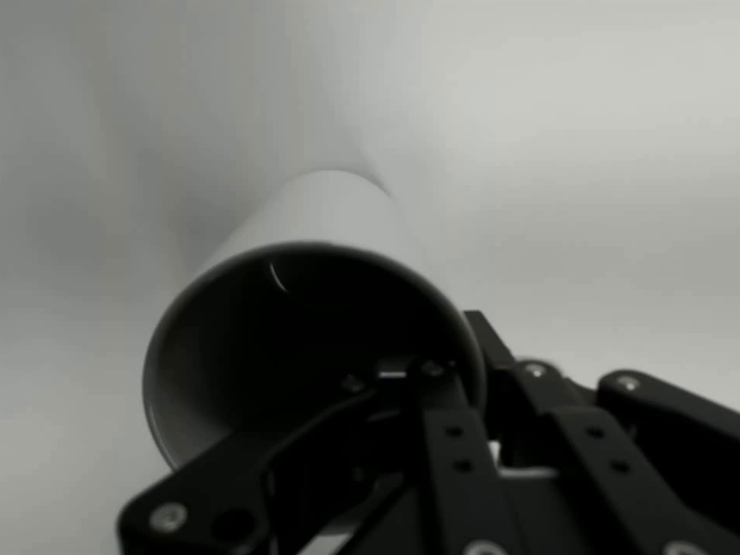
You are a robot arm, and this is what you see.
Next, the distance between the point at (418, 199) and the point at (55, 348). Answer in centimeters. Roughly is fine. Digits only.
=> 19
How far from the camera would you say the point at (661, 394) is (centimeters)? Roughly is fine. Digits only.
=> 12
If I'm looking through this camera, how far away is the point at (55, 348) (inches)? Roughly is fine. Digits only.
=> 10
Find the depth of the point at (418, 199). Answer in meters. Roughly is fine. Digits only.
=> 0.26
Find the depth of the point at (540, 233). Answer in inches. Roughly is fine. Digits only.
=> 11
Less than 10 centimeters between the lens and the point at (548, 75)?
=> No
